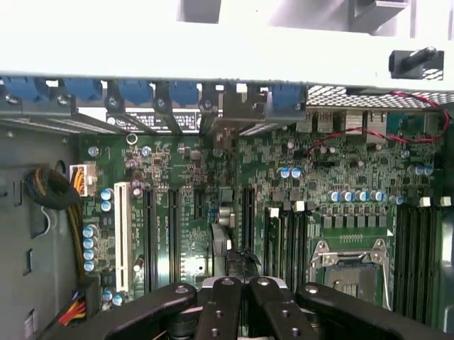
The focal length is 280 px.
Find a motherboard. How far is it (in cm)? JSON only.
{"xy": [328, 212], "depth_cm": 24.7}
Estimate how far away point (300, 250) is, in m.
0.24
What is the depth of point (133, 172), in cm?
22.7
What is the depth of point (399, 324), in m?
0.08
